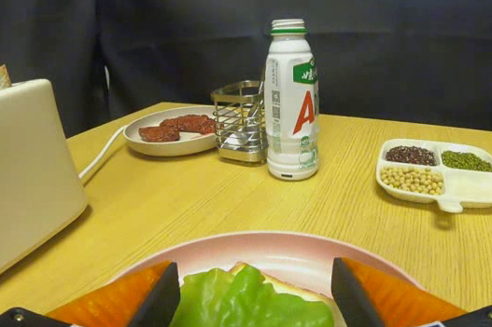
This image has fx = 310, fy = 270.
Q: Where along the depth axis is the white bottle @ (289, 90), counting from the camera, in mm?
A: It's about 313 mm away.
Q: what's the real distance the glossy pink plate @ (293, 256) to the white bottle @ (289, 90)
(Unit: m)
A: It's about 0.192 m.
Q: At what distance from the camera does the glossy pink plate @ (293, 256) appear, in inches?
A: Approximately 7.9 in.
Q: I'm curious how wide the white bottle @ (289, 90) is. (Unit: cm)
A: Close to 5.8 cm.
